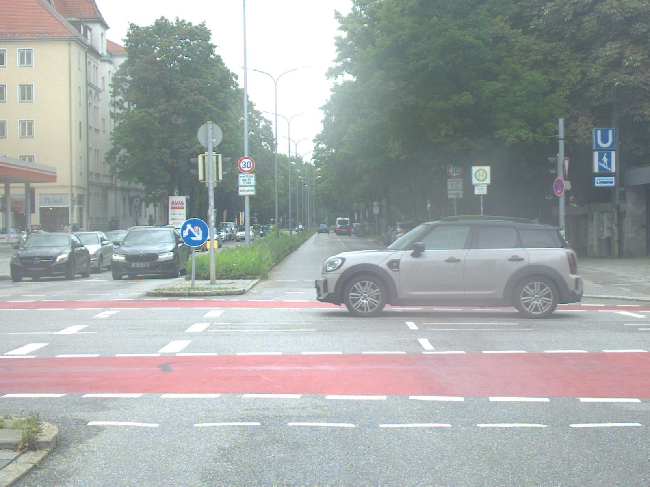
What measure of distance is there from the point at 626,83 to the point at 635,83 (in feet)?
2.74

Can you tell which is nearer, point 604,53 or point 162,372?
point 162,372

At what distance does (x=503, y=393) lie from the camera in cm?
1246

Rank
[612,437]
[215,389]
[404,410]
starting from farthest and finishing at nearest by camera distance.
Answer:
[215,389]
[404,410]
[612,437]

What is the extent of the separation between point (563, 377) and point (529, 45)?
3666 centimetres

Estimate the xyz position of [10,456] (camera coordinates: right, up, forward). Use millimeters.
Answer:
(-1976, -1332, 8783)

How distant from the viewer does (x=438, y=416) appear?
35.7ft

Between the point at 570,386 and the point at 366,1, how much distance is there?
61.0m

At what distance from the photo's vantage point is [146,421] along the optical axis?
10.7 m

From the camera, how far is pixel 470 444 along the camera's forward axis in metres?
9.62

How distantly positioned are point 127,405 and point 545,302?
1123 centimetres

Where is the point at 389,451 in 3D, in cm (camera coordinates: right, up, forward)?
(43, -138, 926)

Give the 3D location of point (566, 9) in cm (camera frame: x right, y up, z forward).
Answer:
(835, 805, 4809)

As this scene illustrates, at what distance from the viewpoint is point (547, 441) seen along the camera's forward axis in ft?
31.9

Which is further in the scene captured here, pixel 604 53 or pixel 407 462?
pixel 604 53

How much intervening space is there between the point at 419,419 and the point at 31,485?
363cm

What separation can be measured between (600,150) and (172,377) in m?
35.8

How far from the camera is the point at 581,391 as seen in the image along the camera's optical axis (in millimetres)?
12591

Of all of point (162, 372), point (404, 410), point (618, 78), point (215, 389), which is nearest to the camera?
point (404, 410)

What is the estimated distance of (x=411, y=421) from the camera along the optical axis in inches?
420

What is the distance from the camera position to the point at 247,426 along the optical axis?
33.8ft

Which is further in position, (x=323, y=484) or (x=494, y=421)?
(x=494, y=421)

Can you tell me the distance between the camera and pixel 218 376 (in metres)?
13.8
